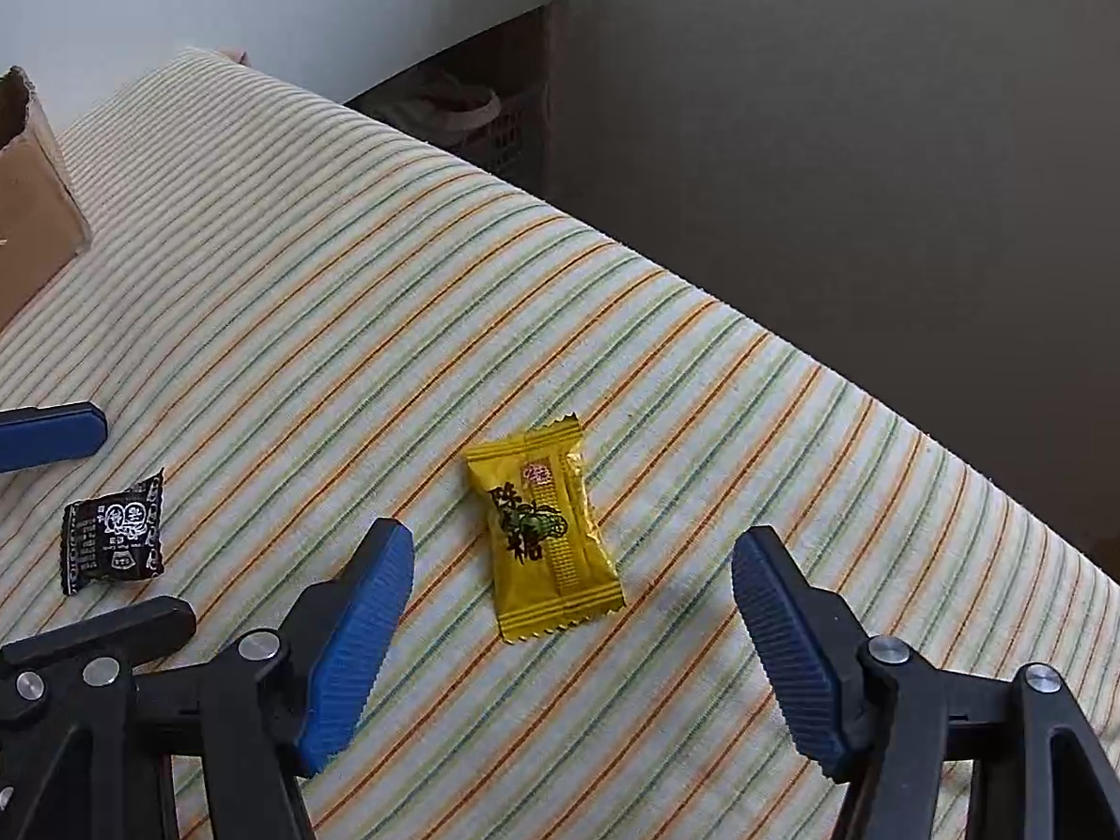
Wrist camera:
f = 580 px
Does the yellow candy packet near [552, 563] measure over 5 centimeters across? Reply YES or NO.
NO
left or right: which way must the black packet near [113, 534] shift to be centred horizontally in the frame?
right
Keeping the yellow candy packet near [552, 563] where it is, which way must the black packet near [113, 534] be moved to reach it, right or left?
right
